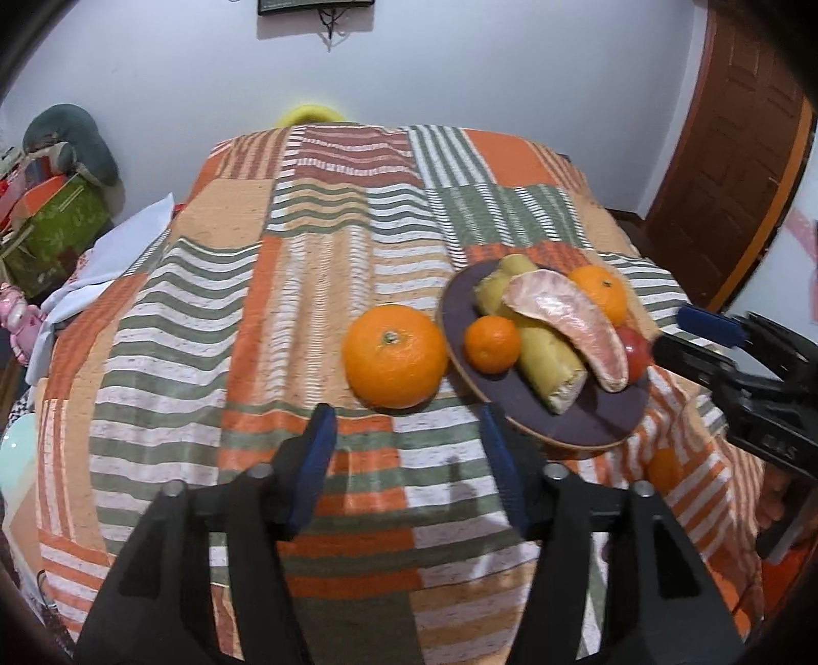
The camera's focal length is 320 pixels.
1. Taking error as where the robot ended minus where it should be, in image x increasing rightward: if it should be at the peeled pomelo segment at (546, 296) but ended at the large orange at (393, 352), is the error negative or positive?
Negative
2. Which way should a wrist camera swing, right or left, to re-center its view from the large orange at (393, 352) to the peeled pomelo segment?
Right
